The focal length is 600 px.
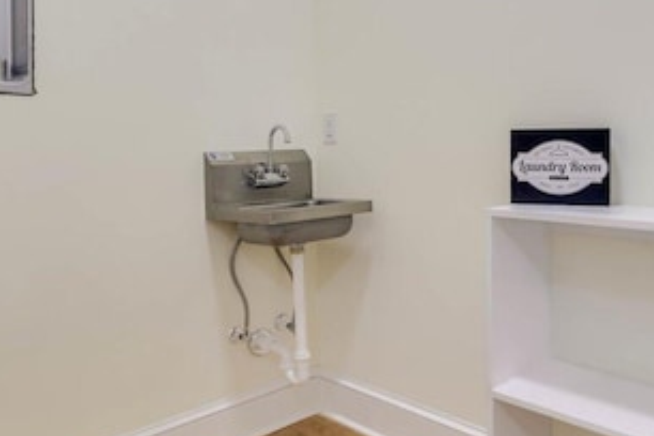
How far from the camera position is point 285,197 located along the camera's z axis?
228 centimetres

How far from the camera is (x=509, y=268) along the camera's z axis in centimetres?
154

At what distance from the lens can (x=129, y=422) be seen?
2062 mm

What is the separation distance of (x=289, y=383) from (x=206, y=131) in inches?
40.0

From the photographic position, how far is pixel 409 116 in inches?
79.5

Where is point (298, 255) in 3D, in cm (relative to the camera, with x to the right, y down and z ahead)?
(-9, 12, 215)

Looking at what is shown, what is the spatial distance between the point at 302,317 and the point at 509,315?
0.85 meters

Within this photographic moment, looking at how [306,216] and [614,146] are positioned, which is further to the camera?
[306,216]

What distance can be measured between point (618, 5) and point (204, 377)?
1.77 m

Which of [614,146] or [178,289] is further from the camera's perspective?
[178,289]

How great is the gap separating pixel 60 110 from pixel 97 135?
0.12m

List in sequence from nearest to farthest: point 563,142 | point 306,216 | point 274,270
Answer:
point 563,142 < point 306,216 < point 274,270

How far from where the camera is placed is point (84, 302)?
195cm

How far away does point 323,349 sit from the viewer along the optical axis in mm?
2486

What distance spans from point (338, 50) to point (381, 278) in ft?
2.87

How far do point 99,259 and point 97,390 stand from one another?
40 centimetres

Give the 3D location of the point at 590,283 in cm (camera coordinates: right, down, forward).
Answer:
(72, 17, 157)

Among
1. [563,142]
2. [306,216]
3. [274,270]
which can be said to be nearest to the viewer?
[563,142]

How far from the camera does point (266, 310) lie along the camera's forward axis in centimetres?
236

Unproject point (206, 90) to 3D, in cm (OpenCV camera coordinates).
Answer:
(-40, -44, 210)

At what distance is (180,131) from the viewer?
2.06 meters

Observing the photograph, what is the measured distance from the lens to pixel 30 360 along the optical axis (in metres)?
1.87

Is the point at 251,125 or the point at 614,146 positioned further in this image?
the point at 251,125
